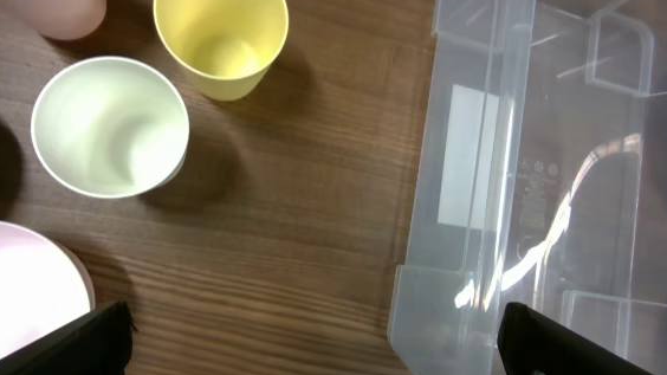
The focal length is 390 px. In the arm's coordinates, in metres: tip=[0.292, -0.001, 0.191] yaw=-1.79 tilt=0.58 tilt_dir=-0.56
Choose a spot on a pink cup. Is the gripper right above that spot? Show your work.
Pink cup: pixel (54, 0)
Going straight down, the gripper lands at: (259, 251)
Offset right in the image: about -0.124 m
Offset up in the image: about 0.150 m
Image right, in the arm's axes = (cos(yaw), sin(yaw)) = (cos(-1.79), sin(-1.79)) = (-0.217, -0.976)
Image up, in the arm's axes = (-sin(yaw), cos(yaw)) = (0.976, -0.217)
Move = offset right * image right + offset up * image up = -0.124 * (-0.217, -0.976) + 0.150 * (0.976, -0.217) = (0.173, 0.088) m
Goal = tip + move = (0.292, -0.001) + (0.173, 0.088) = (0.465, 0.087) m
Distance to move = sqrt(0.173^2 + 0.088^2) = 0.194 m
Lined up (within 0.02 m)? 0.194 >= 0.02, so no
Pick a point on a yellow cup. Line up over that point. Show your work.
Yellow cup: pixel (220, 8)
Going straight down, the gripper lands at: (259, 251)
Offset right in the image: about -0.032 m
Offset up in the image: about 0.172 m
Image right, in the arm's axes = (cos(yaw), sin(yaw)) = (cos(-1.79), sin(-1.79)) = (-0.217, -0.976)
Image up, in the arm's axes = (-sin(yaw), cos(yaw)) = (0.976, -0.217)
Move = offset right * image right + offset up * image up = -0.032 * (-0.217, -0.976) + 0.172 * (0.976, -0.217) = (0.175, -0.006) m
Goal = tip + move = (0.292, -0.001) + (0.175, -0.006) = (0.467, -0.007) m
Distance to move = sqrt(0.175^2 + (-0.006)^2) = 0.175 m
Lined up before moving (within 0.02 m)? 0.175 >= 0.02, so no
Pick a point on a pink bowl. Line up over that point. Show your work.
Pink bowl: pixel (15, 289)
Going straight down, the gripper lands at: (259, 251)
Offset right in the image: about -0.165 m
Offset up in the image: about -0.024 m
Image right, in the arm's axes = (cos(yaw), sin(yaw)) = (cos(-1.79), sin(-1.79)) = (-0.217, -0.976)
Image up, in the arm's axes = (-sin(yaw), cos(yaw)) = (0.976, -0.217)
Move = offset right * image right + offset up * image up = -0.165 * (-0.217, -0.976) + (-0.024) * (0.976, -0.217) = (0.012, 0.166) m
Goal = tip + move = (0.292, -0.001) + (0.012, 0.166) = (0.304, 0.165) m
Distance to move = sqrt(0.012^2 + 0.166^2) = 0.166 m
Lined up before moving (within 0.02 m)? 0.166 >= 0.02, so no
